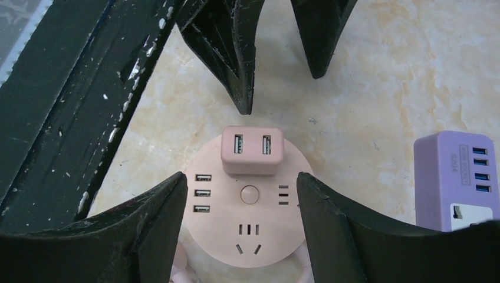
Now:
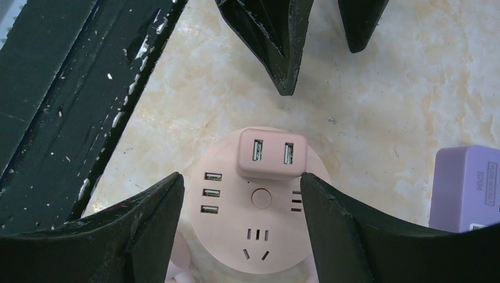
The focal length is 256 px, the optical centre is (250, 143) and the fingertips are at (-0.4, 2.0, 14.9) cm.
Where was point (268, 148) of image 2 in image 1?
[248, 141]
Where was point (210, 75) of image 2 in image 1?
[197, 89]
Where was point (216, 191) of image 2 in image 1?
[207, 191]
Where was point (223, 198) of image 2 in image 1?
[213, 197]
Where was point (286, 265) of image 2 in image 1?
[279, 257]
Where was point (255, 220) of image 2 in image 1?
[245, 215]
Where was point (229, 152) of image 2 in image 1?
[216, 154]
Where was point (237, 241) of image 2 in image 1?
[230, 237]
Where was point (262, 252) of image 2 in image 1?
[254, 246]
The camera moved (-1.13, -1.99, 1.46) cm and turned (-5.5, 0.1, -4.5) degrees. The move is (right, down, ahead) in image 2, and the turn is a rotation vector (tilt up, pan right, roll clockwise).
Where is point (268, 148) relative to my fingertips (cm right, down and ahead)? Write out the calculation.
Same point in image 1: (248, 141)
Lens distortion: small
With the camera's turn undone = (248, 141) rotated by (5.5, -0.1, 4.5) degrees = (249, 116)
Shift in y = 116 - 148 = -32 px
Pixels from centre = 116 - 143 = -27 px
Depth = (focal length · move down - pixels from centre · move ahead) / shift = (256 · (-1.99) - (-27) · 1.46) / (-32) = (-509.44 - (-39.42)) / (-32) = -470.02 / (-32) = 14.7 cm
Right of the camera = (x - centre x) · depth / focal length = (268 - 250) · 14.7 / 256 = 1.0 cm
Down from the camera = (y - centre y) · depth / focal length = (148 - 143) · 14.7 / 256 = 0.3 cm
From the fingertips = (right, down, depth) - fingertips = (1.0, 0.3, 14.7) - (-0.4, 2.0, 14.9) = (1.4, -1.7, -0.2) cm
Is that point where the fingertips would close? maybe
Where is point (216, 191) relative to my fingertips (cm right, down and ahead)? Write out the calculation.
Same point in image 1: (207, 191)
Lens distortion: small
With the camera's turn undone = (207, 191) rotated by (5.5, -0.1, 4.5) degrees = (204, 162)
Shift in y = 162 - 191 = -29 px
Pixels from centre = 162 - 143 = 19 px
Depth = (focal length · move down - pixels from centre · move ahead) / shift = (256 · (-1.99) - 19 · 1.46) / (-29) = (-509.44 - 27.74) / (-29) = -537.18 / (-29) = 18.5 cm
Right of the camera = (x - centre x) · depth / focal length = (216 - 250) · 18.5 / 256 = -2.5 cm
Down from the camera = (y - centre y) · depth / focal length = (191 - 143) · 18.5 / 256 = 3.5 cm
From the fingertips = (right, down, depth) - fingertips = (-2.5, 3.5, 18.5) - (-0.4, 2.0, 14.9) = (-2.1, 1.5, 3.6) cm
Is that point where the fingertips would close? no
